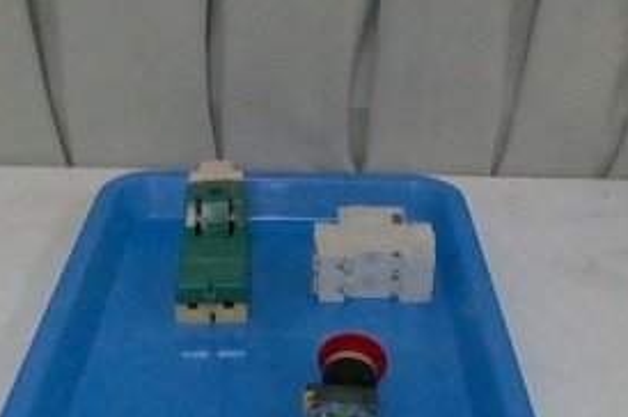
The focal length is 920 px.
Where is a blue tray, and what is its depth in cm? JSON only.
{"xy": [147, 408], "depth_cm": 49.8}
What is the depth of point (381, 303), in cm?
58.8
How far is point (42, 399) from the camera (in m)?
0.47
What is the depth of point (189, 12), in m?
0.66
